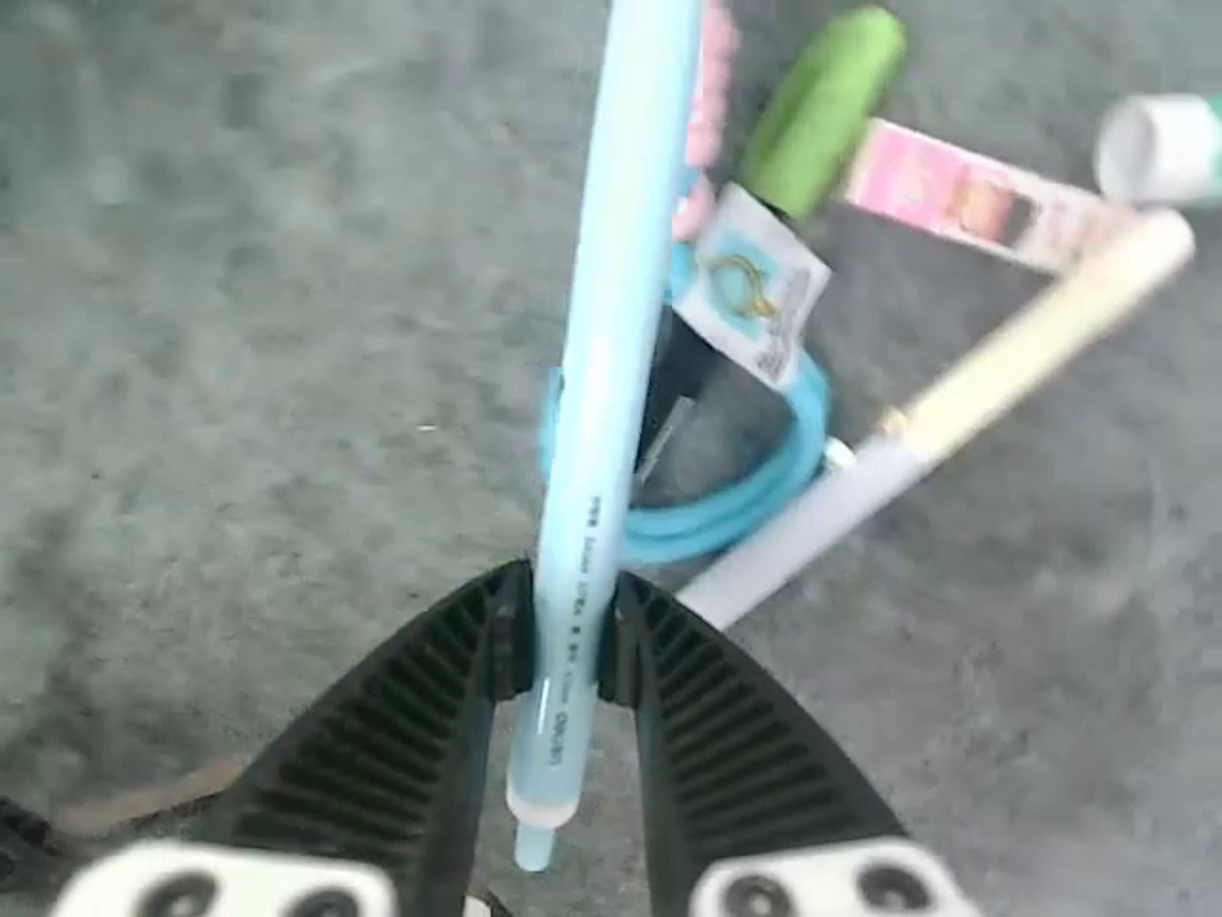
How far is the green marker from me, looking through this camera?
About 16.4 cm

Determine whether the light blue pen at <615, 363> or the pink tag is closer to the camera.
The light blue pen

Give me a length estimate for the pink tag.
About 5.0 cm

I'd like the distance from the camera to the cream pen at <976, 394>.
About 17.1 cm

